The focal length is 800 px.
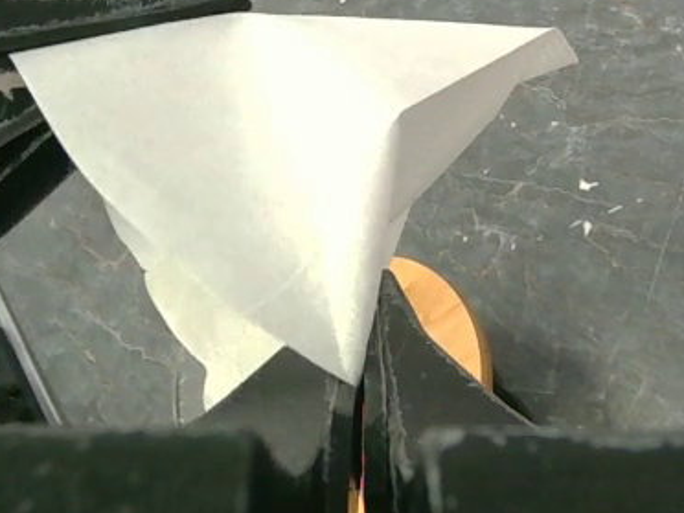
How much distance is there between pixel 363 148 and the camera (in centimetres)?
11.7

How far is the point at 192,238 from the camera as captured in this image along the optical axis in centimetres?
11.6

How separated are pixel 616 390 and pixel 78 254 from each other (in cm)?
46.4

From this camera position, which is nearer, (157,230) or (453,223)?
(157,230)

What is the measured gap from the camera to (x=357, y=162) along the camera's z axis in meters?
0.12

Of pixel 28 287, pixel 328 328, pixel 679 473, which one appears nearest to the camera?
pixel 679 473

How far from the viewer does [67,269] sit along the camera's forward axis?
677mm

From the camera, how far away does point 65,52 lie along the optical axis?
13.1cm

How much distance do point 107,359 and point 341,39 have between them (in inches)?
20.17

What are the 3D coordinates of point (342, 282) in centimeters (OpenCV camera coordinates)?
(0.0, 0.3, 11.4)

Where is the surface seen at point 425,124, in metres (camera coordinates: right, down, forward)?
(0.013, -0.021, 0.122)

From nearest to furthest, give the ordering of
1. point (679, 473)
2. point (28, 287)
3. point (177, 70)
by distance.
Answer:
1. point (679, 473)
2. point (177, 70)
3. point (28, 287)

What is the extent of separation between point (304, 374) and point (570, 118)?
38.9 cm

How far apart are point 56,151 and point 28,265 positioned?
1.951 ft

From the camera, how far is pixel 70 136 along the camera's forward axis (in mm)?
122

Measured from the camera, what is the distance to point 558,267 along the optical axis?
0.42 meters

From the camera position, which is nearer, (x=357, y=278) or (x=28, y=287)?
(x=357, y=278)

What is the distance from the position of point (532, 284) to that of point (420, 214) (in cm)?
9.0

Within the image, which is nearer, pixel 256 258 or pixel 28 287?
pixel 256 258

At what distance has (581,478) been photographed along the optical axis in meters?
0.03

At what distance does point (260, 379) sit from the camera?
9.3 cm

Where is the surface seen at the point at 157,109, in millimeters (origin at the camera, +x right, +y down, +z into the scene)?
(-29, -24, 127)
